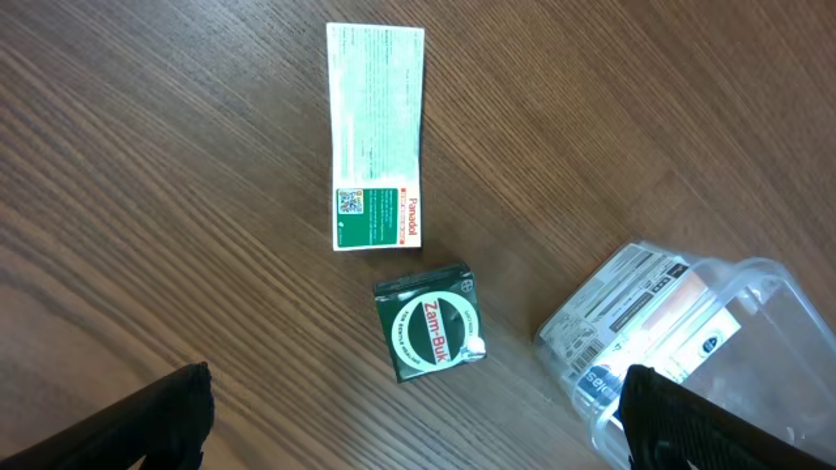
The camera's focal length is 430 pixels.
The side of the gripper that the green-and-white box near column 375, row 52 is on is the left.
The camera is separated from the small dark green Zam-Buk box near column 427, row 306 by 25.8 cm.
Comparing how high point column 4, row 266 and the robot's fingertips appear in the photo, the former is higher.
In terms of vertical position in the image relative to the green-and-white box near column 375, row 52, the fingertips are further down.
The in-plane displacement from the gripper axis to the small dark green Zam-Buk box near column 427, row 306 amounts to 0.5 cm right and 8.0 cm down.
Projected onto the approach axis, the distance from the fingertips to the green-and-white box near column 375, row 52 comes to 16.8 cm.
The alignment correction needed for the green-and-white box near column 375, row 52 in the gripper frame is 2.3 cm left and 6.1 cm up.
